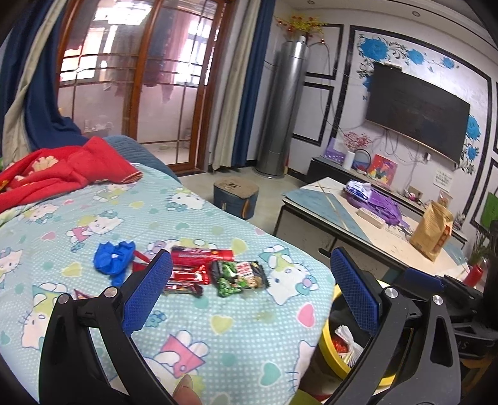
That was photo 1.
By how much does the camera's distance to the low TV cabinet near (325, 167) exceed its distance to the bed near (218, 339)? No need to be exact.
171 centimeters

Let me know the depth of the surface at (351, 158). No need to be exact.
182 centimeters

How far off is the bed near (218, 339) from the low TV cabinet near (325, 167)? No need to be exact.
196 centimeters

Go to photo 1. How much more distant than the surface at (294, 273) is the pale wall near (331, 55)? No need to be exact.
151 centimeters

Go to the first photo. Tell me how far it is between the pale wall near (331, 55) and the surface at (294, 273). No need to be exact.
268 centimeters

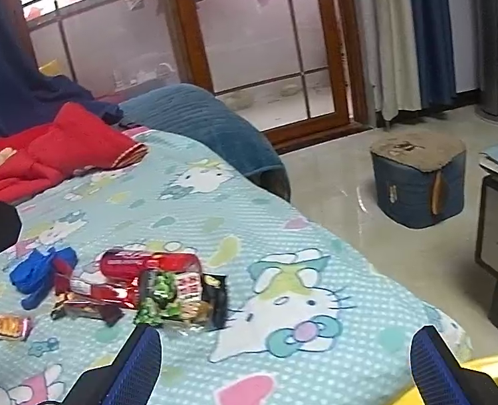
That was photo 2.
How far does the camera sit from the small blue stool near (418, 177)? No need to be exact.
119 centimeters

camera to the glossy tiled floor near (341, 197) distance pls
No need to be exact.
159 centimeters

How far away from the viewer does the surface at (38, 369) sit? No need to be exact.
28 centimeters

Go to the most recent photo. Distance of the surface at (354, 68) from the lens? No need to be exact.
212 centimeters

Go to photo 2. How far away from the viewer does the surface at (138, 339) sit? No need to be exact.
10 centimeters

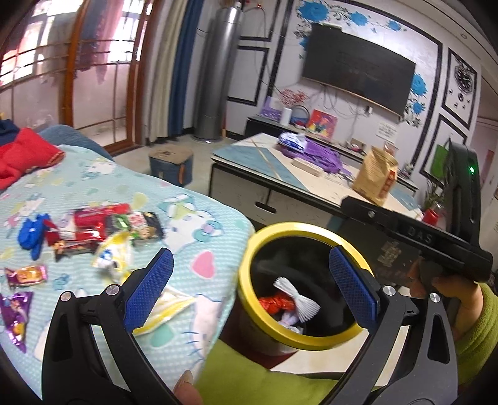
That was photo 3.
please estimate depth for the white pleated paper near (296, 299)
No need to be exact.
44 centimeters

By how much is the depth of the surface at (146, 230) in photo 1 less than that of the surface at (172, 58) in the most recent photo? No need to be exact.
113 centimeters

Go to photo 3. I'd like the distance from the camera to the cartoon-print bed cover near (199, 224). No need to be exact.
26 centimeters

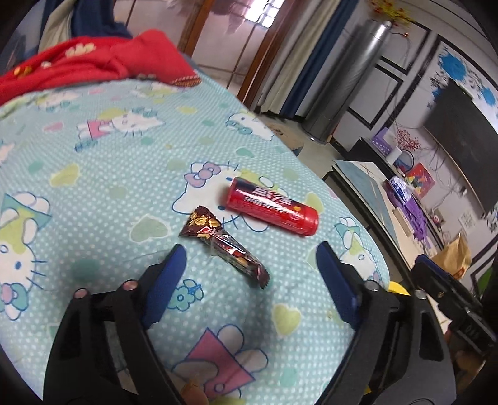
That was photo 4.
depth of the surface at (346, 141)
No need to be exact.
217 centimeters

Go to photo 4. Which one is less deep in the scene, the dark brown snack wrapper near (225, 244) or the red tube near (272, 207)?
the dark brown snack wrapper

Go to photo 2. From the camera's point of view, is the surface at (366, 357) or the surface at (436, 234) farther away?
the surface at (436, 234)

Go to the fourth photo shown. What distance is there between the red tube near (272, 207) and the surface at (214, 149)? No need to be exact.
12 centimeters

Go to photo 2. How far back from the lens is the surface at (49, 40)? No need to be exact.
167 centimeters

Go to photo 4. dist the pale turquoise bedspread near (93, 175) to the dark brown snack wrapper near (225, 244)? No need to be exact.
14 centimeters

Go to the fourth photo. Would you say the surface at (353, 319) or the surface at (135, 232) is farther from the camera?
the surface at (135, 232)

